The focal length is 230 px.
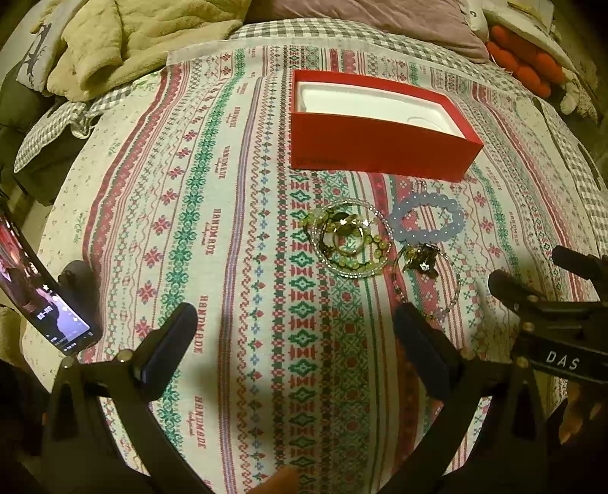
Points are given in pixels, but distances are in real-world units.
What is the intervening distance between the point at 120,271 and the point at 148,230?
0.156 ft

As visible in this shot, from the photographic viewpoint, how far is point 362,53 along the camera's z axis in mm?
298

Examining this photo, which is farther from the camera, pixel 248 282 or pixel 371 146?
pixel 371 146

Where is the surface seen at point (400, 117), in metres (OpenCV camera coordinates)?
(0.105, -0.121, 0.190)

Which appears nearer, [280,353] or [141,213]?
[280,353]

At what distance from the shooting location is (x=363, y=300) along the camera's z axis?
149 millimetres

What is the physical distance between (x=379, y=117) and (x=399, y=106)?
0.136 ft

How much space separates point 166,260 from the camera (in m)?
0.161

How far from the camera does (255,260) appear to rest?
0.159 meters

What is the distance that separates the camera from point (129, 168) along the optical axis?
8.96 inches

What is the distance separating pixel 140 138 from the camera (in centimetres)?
25.3

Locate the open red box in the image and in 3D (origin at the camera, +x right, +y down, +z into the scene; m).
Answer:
[372,148], at (0.064, -0.075, 0.174)

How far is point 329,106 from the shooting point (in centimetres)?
19.2

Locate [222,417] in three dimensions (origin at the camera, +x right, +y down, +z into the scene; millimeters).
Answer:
(-45, 111, 111)

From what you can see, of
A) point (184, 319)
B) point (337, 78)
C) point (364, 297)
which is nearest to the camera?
point (184, 319)

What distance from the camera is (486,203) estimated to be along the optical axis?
0.186 metres

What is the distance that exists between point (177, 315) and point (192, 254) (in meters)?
0.081

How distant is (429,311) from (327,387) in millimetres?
89
